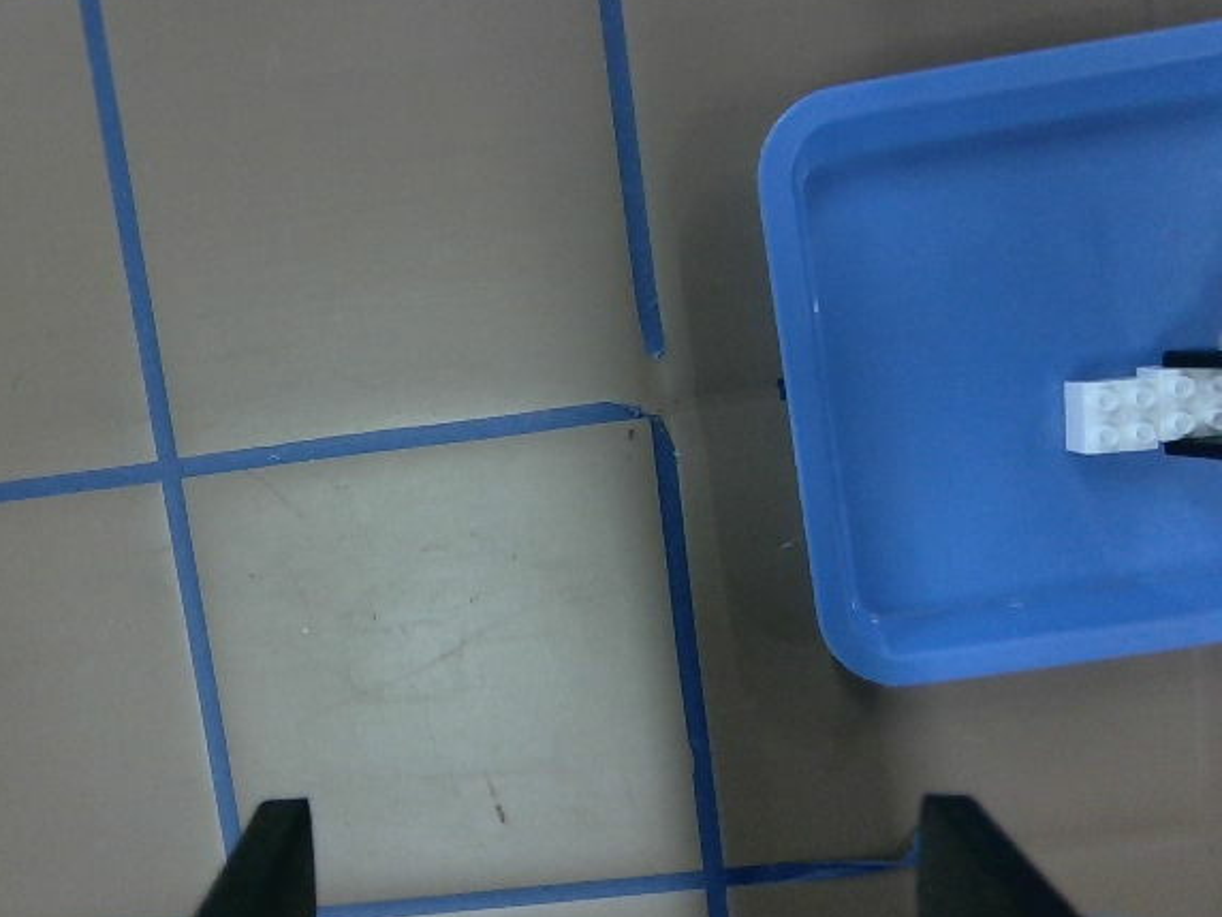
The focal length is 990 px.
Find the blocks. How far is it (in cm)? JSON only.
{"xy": [1141, 411], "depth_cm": 43.7}
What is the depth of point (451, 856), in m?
0.500
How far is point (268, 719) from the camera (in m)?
0.497
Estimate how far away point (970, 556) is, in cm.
46.8
